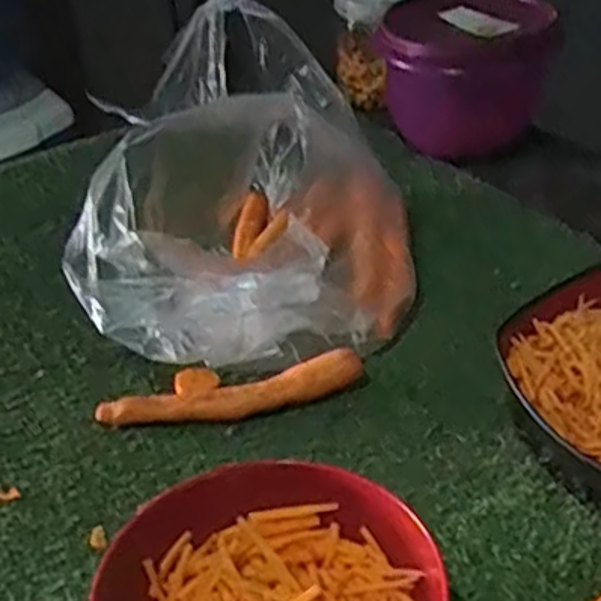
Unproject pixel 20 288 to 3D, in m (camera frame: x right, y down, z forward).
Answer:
(-0.208, -0.009, 0.629)

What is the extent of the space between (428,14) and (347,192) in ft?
0.656

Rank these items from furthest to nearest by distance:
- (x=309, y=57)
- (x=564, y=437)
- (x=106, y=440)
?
(x=309, y=57) > (x=106, y=440) > (x=564, y=437)

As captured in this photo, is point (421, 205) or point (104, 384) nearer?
point (104, 384)

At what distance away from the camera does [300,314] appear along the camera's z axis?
0.517 metres

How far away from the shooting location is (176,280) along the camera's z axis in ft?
1.616

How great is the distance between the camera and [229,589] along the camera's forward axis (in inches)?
14.41

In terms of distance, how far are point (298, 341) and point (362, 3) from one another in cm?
41.4

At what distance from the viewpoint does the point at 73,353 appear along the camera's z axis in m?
0.576

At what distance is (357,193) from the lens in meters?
0.648

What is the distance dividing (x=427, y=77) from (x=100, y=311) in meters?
0.379

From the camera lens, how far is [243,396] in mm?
515

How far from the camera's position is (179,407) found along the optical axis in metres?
0.512

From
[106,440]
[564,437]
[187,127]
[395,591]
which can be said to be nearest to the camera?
[395,591]

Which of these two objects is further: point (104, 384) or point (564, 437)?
point (104, 384)

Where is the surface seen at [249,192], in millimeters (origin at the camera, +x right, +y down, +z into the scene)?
(-40, -85, 675)

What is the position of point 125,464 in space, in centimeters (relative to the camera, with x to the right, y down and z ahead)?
(-10.1, 9.5, 49.0)

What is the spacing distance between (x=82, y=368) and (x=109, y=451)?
0.276ft

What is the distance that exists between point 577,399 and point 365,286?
0.604ft

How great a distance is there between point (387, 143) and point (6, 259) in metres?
0.357

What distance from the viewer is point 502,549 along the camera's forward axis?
433mm

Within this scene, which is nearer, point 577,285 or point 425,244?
point 577,285

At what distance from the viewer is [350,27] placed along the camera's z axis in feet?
2.711
